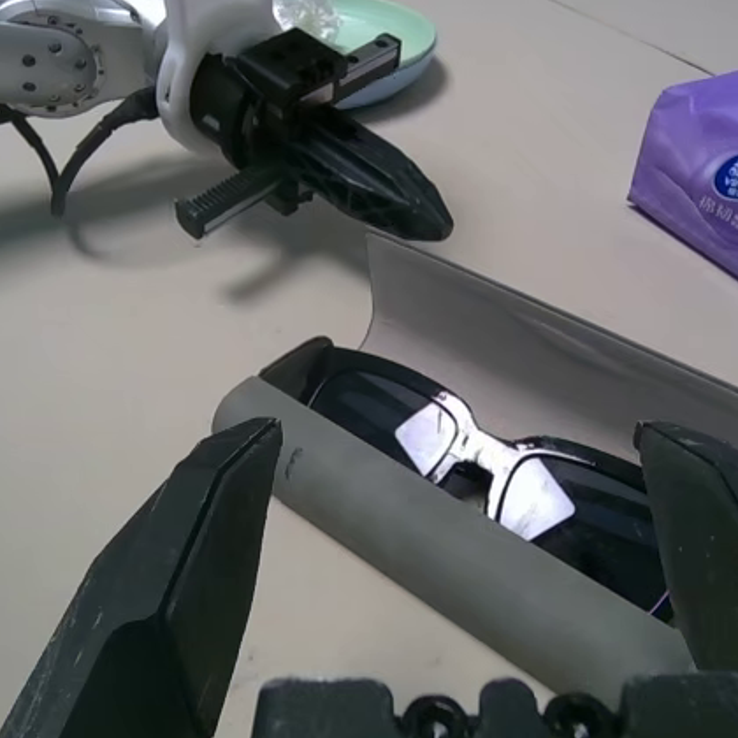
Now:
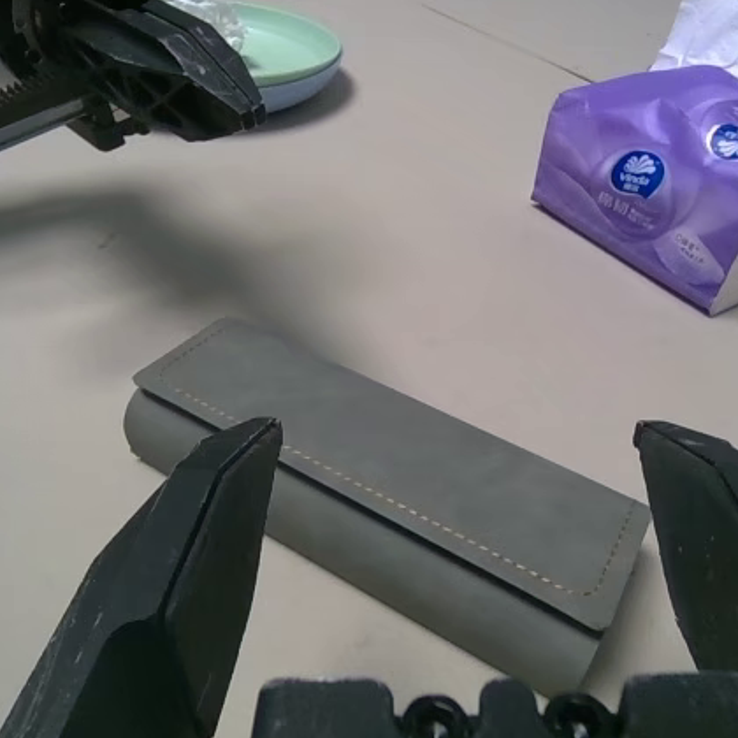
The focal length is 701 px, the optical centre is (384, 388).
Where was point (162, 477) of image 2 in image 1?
hidden
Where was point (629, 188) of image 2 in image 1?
[734, 194]
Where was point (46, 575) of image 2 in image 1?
hidden
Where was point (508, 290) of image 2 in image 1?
[598, 298]
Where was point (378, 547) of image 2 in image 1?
[452, 569]
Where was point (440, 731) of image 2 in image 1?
on the gripper
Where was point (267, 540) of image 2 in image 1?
[344, 551]
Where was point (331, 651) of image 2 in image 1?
[401, 668]
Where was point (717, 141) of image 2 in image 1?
out of view
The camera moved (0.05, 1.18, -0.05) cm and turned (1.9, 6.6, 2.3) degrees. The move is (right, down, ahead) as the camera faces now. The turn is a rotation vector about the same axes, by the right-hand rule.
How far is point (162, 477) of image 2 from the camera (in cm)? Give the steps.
In image 1: hidden, so can't triangulate
Estimated depth ≈ 22.0 cm
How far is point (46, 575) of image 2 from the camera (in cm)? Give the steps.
In image 1: hidden, so can't triangulate
Estimated depth ≈ 19.1 cm
